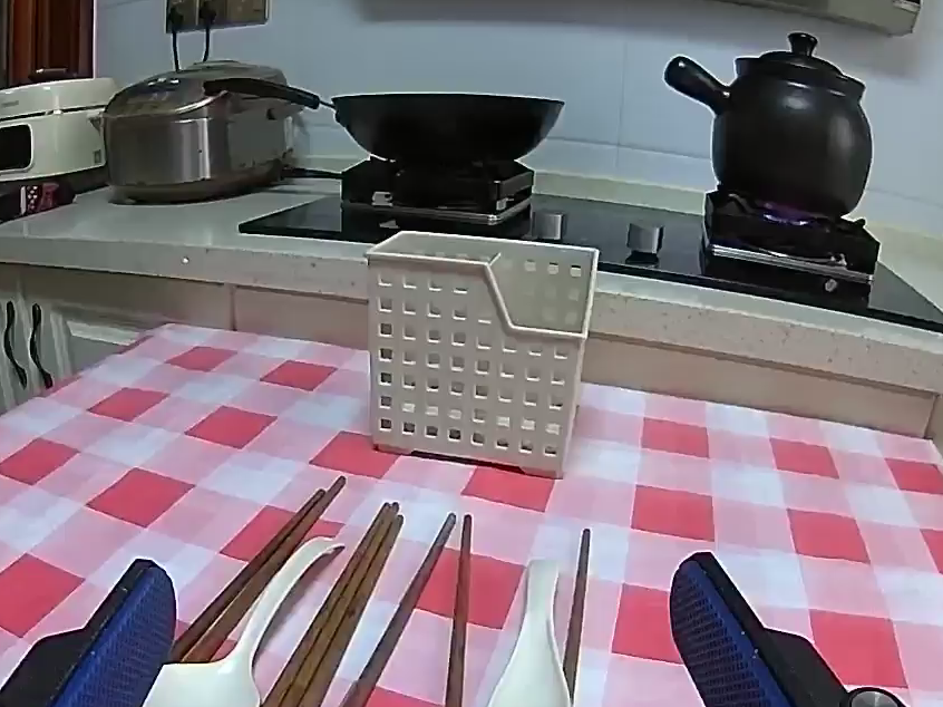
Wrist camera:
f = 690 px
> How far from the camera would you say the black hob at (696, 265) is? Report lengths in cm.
66.8 centimetres
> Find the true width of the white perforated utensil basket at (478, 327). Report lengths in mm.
143 millimetres
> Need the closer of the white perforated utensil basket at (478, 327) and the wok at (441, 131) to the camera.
The white perforated utensil basket
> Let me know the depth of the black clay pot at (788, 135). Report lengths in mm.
665 millimetres
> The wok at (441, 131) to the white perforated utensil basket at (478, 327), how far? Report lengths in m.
0.434 metres
